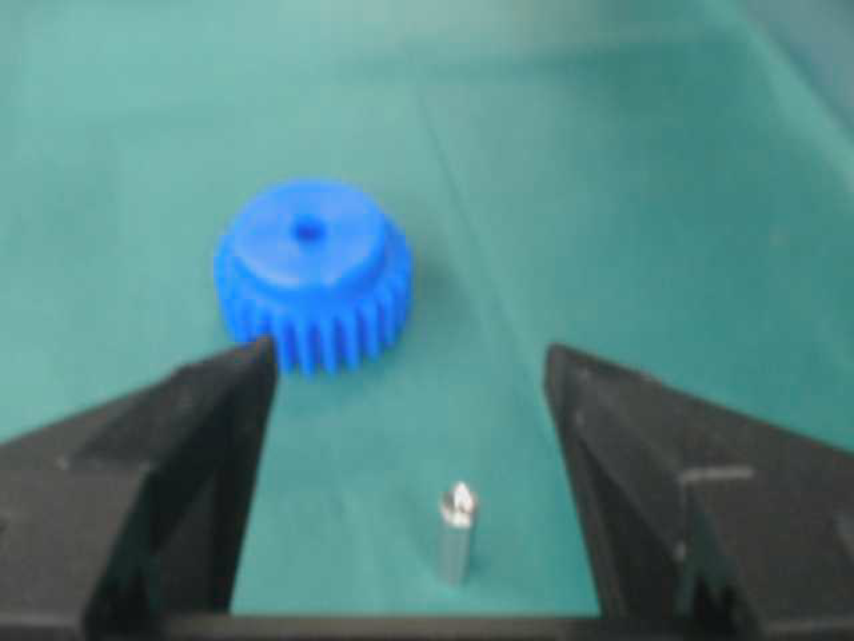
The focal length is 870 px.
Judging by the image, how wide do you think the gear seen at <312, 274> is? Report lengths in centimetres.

About 7.9 centimetres

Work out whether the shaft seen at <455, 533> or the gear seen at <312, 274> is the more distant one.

The gear

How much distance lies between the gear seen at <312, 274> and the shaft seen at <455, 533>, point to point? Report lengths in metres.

About 0.114 metres

